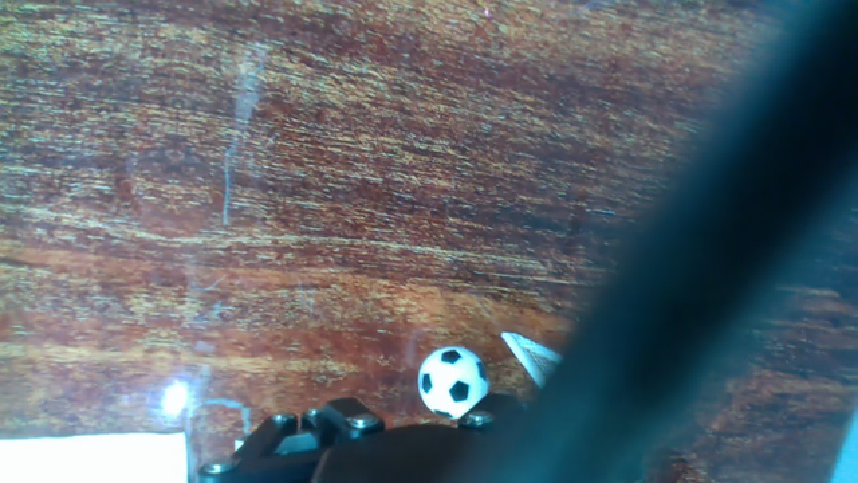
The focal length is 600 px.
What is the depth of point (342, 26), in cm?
27.2
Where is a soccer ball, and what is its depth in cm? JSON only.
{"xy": [451, 377], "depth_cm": 29.9}
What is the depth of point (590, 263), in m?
0.334
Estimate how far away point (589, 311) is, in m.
0.342
